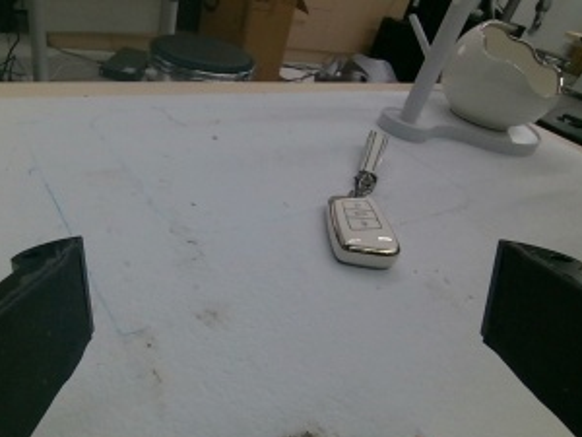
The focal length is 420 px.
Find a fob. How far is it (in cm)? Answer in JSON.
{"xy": [363, 237], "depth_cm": 26.0}
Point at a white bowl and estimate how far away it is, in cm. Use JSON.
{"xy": [503, 84], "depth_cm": 46.1}
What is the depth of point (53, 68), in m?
2.002
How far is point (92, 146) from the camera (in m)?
0.308
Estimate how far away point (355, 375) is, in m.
0.195
